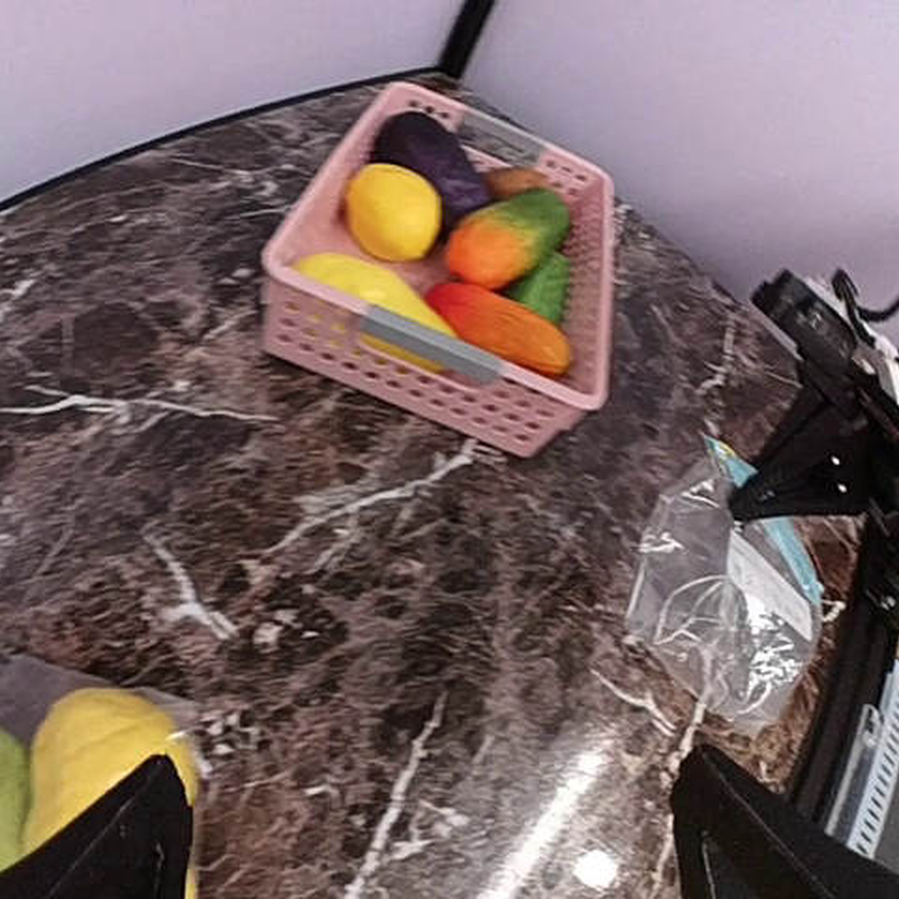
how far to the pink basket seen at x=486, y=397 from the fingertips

The pink basket seen at x=486, y=397 is 30.4 centimetres away.

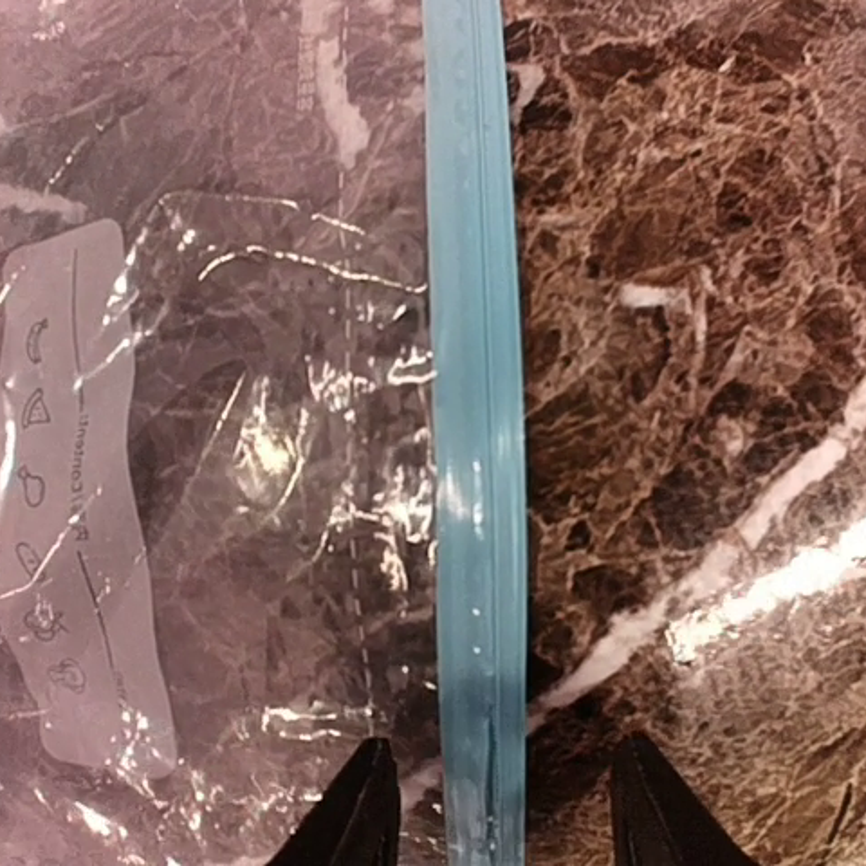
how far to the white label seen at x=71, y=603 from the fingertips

The white label seen at x=71, y=603 is 8.9 centimetres away.

